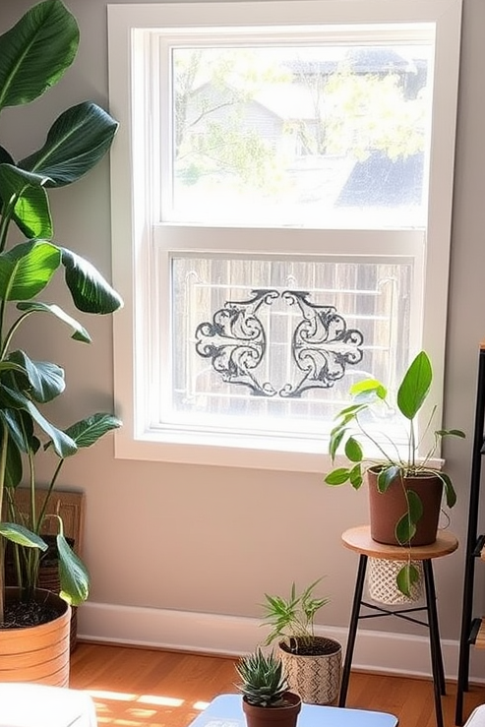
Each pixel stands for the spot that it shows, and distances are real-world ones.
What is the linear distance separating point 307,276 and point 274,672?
203cm

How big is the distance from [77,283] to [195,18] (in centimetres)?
104

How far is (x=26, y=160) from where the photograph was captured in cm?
437

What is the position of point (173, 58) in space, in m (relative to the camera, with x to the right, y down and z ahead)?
(-0.24, -1.04, 4.69)

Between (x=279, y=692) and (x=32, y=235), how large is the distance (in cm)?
180

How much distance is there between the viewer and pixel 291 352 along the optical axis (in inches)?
185

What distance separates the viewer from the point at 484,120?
4.29m

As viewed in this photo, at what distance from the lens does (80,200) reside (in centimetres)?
473

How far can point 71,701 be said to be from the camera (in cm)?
323

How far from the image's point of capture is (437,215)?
436cm

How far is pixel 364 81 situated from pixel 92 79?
0.92 metres

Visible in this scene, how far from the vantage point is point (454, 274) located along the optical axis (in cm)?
438

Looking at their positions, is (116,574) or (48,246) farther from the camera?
(116,574)

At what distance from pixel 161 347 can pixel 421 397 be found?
3.55ft

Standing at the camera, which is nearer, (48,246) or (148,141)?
(48,246)

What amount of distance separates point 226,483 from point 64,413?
658mm

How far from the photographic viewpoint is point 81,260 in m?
4.10

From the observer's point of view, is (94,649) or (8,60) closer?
(8,60)

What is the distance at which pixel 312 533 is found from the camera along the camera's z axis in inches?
183

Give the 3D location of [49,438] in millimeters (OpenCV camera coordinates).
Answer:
(-613, 237, 4225)

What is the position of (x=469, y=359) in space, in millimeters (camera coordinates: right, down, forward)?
(739, -10, 4386)
